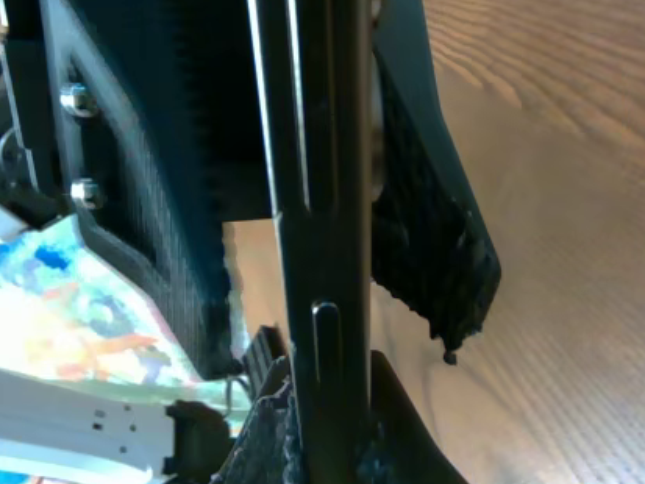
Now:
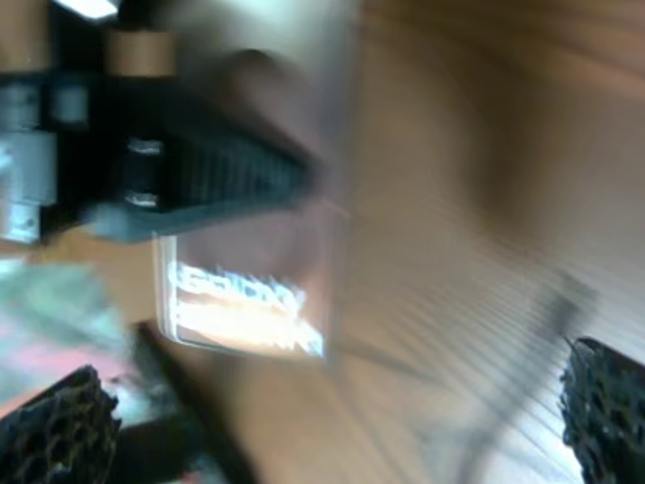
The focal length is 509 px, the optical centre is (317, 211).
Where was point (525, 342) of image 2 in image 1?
out of view
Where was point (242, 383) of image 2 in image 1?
hidden
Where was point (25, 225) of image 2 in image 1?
moved
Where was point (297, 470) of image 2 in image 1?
out of view
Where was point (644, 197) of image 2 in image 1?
out of view
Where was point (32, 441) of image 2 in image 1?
on the gripper
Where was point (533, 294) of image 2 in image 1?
out of view
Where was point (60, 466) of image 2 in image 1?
on the gripper
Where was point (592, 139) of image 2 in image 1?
out of view
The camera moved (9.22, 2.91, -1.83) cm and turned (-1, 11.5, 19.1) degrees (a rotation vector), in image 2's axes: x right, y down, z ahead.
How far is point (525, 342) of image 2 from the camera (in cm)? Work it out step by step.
In image 1: out of view, so can't triangulate
Estimated depth ≈ 26.3 cm
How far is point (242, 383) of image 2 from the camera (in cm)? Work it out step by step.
In image 1: hidden, so can't triangulate
Estimated depth ≈ 48.6 cm
